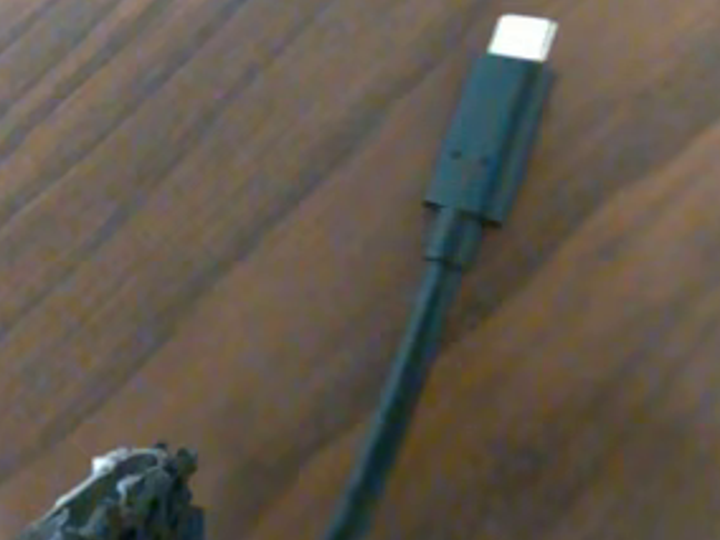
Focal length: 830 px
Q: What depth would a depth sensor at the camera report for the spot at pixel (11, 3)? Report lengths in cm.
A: 13.6
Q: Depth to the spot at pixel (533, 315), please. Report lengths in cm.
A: 11.5
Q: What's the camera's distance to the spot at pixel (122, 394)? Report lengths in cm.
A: 12.4
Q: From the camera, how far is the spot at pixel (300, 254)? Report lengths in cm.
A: 12.2
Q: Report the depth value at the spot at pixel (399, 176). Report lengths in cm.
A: 12.1
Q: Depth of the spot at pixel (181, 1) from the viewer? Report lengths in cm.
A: 13.1
